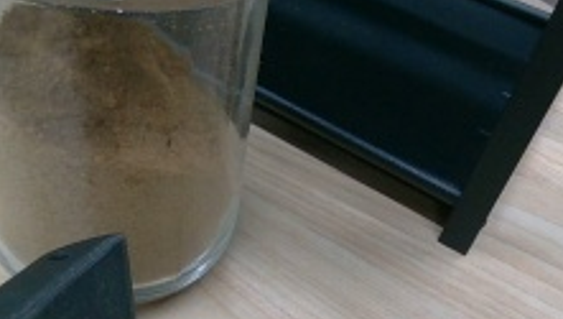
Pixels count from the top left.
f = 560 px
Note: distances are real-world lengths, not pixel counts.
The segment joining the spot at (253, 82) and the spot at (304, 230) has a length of 1.8 inches.
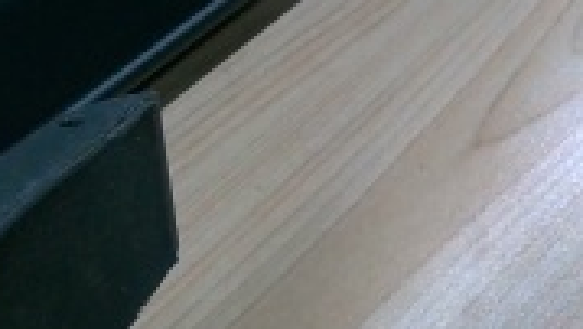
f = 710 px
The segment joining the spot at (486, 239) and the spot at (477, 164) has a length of 0.7 inches.
